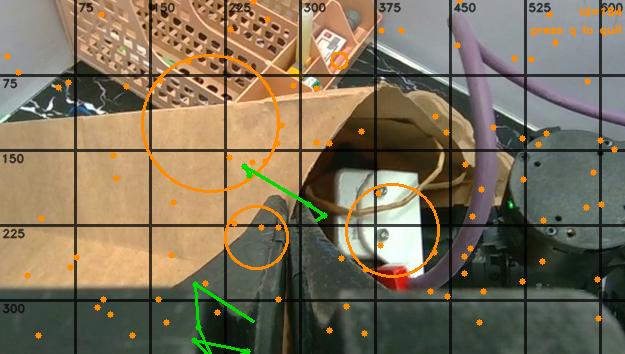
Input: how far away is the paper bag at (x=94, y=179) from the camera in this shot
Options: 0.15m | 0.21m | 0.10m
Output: 0.21m
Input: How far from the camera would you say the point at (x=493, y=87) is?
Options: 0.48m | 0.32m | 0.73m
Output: 0.73m
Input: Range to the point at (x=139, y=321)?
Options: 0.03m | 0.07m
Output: 0.03m
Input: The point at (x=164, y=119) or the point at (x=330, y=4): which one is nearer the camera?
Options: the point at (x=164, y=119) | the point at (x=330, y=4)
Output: the point at (x=164, y=119)
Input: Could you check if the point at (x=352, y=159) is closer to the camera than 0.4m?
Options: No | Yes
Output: Yes
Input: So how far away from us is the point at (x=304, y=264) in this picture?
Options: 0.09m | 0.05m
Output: 0.09m
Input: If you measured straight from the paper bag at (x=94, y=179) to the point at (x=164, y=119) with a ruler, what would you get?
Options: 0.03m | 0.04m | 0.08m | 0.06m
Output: 0.06m
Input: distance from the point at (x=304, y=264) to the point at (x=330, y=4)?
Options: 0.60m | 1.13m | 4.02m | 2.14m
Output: 0.60m
